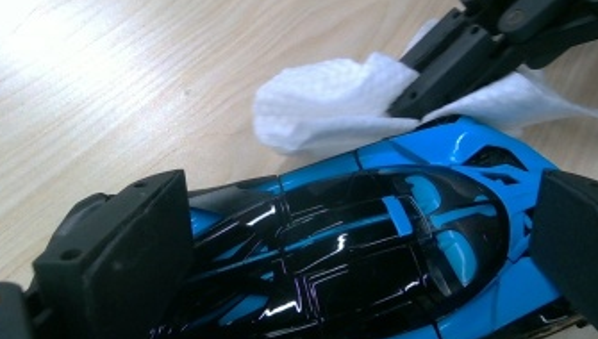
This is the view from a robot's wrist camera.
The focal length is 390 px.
Query: Checking: how far is the surface at (513, 300) from my camera right now? In centimetres, please.
Result: approx. 8.9 centimetres
Query: The surface at (216, 284) to the surface at (74, 145), how far? In centimetres, please.
Result: approx. 11.6 centimetres
Query: Is the surface at (216, 284) nearer the camera than the surface at (33, 250), or is it the reverse?
Result: the surface at (216, 284)
Query: Tell me if the surface at (377, 25) is nearer to the camera than 10 centimetres. (Y/N)
Result: N
Query: Estimate the distance from the camera to the surface at (479, 93). In centimetres, please.
Result: approx. 11.8 centimetres
Query: Quick one: depth of the surface at (74, 145)? In centimetres, please.
Result: approx. 16.8 centimetres
